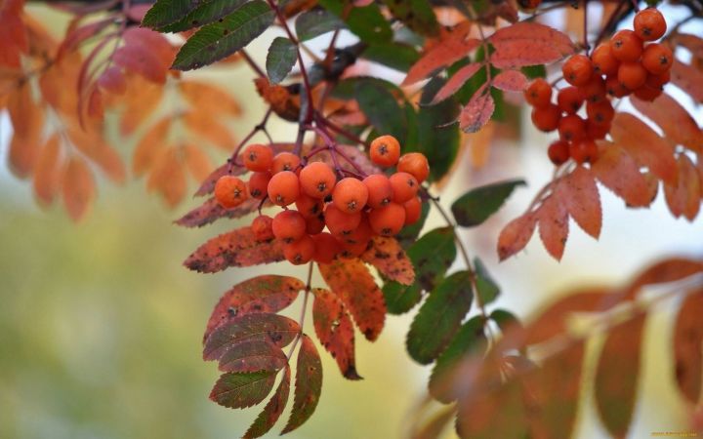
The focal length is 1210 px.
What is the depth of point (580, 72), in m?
0.345
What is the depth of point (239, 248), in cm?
35.7
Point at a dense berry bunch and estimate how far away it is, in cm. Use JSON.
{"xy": [328, 200], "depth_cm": 33.2}
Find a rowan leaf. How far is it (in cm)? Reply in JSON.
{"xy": [233, 252], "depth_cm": 35.6}
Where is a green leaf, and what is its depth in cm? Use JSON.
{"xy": [306, 384], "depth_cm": 34.9}
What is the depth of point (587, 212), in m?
0.367
